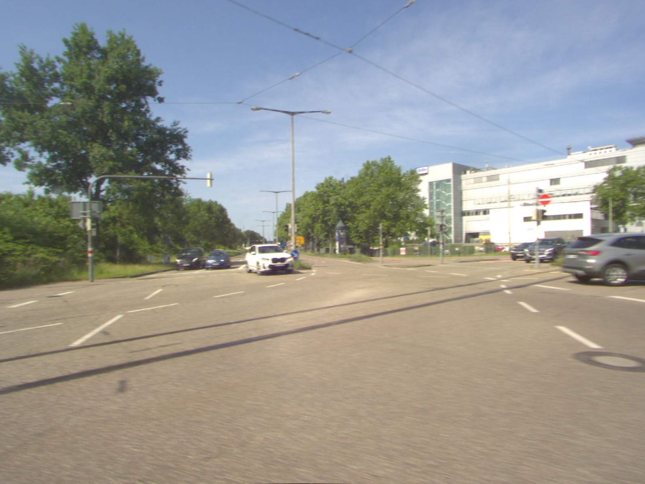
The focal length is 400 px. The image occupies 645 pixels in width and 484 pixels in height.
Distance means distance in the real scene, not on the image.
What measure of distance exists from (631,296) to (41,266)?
981 inches

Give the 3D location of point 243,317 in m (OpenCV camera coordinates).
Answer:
(-1.70, 1.54, 8.36)

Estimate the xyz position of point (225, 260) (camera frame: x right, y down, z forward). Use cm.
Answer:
(-765, 140, 3067)

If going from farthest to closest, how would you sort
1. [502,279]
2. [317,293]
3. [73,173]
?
[73,173], [502,279], [317,293]

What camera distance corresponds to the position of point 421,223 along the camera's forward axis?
65837 mm

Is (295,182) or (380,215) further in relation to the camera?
(380,215)

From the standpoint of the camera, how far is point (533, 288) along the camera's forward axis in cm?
1291

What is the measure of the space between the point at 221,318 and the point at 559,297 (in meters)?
8.76

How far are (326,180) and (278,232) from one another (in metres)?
13.1

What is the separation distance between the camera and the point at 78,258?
24.5 metres

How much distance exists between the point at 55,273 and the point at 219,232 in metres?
53.8

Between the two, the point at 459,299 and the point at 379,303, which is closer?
the point at 379,303

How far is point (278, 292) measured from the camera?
504 inches

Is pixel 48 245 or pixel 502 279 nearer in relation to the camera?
pixel 502 279

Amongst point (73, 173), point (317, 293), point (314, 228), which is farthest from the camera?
point (314, 228)

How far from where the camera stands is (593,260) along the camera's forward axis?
42.4ft

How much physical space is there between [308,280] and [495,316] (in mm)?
9921

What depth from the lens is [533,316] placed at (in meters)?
8.08

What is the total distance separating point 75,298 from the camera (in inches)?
484

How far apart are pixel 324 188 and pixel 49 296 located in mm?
53766

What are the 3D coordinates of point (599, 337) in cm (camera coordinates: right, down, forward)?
(427, 143, 635)

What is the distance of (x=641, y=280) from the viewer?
13.0 meters

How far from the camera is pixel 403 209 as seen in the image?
6365cm
